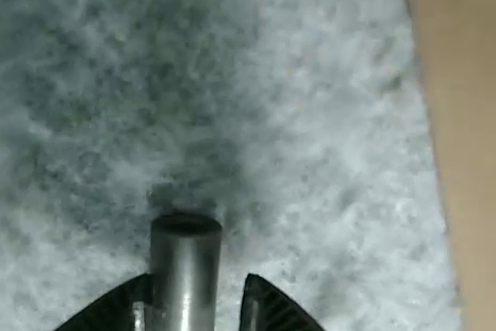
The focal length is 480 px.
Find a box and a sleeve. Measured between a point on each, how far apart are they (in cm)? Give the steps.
Box: pixel (467, 158), depth ≈ 11.7 cm
Sleeve: pixel (184, 264), depth ≈ 11.3 cm
Gap across the image ≈ 7.3 cm
Depth gap = 11.7 - 11.3 = 0.4 cm
Distance = √(gap across the image² + depth gap²) = √(7.3² + 0.4²) = 7.3 cm
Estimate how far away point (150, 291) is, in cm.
11.5
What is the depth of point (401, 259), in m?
0.140
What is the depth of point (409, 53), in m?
0.123
